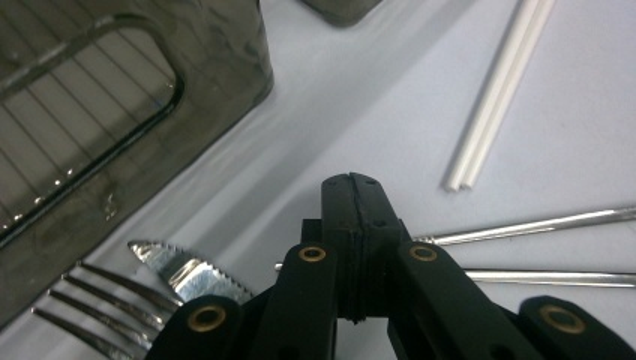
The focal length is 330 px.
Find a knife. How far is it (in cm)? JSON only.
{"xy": [195, 279], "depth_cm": 10.5}
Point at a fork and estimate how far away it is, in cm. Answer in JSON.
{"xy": [140, 333], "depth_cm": 10.1}
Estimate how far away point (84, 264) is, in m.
0.11
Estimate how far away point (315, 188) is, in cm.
11.6
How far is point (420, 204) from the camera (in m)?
0.11
